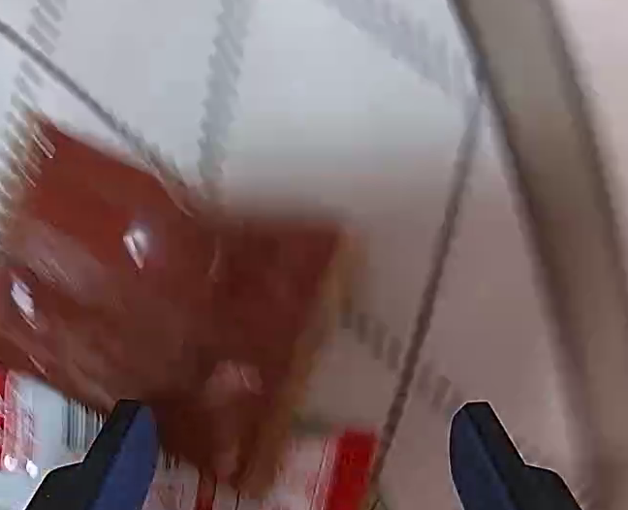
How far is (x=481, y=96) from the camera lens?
11.3cm

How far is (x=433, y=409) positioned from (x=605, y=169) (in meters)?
0.058

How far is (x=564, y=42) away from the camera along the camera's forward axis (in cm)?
10.5

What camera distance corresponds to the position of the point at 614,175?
0.343ft

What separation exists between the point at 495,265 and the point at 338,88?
0.048 m

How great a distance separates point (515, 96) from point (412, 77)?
0.021 metres

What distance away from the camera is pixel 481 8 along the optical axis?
111 millimetres

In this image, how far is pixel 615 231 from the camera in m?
0.105

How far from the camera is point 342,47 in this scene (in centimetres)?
12.2

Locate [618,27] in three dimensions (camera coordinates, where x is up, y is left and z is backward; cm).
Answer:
(4.5, -6.1, -10.1)

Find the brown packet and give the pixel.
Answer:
[161,289]

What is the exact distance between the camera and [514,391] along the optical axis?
111mm

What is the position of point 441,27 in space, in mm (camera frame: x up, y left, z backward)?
(47, -26, -115)

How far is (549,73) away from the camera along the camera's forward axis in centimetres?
10.7
